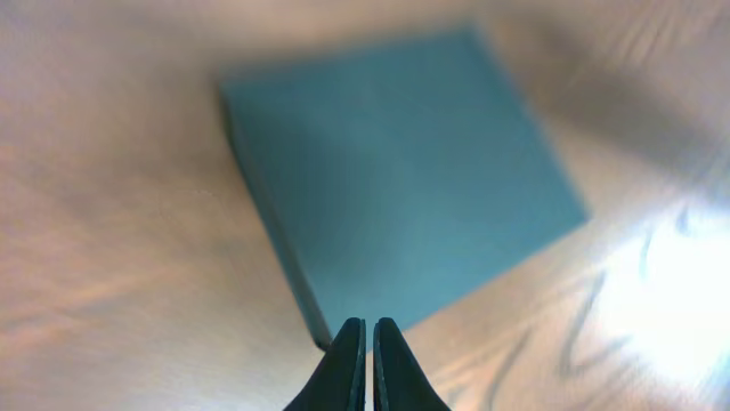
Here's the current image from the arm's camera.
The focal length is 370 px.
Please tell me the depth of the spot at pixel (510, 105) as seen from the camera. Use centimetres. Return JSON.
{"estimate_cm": 27.9}
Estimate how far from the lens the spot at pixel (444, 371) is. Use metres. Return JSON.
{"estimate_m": 0.300}
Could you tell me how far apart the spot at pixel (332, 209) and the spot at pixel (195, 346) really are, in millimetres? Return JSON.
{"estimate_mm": 141}
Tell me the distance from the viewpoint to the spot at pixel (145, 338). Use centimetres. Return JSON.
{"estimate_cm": 24.7}
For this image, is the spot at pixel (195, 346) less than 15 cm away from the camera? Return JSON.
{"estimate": false}
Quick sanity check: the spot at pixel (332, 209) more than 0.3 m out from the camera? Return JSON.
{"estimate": false}
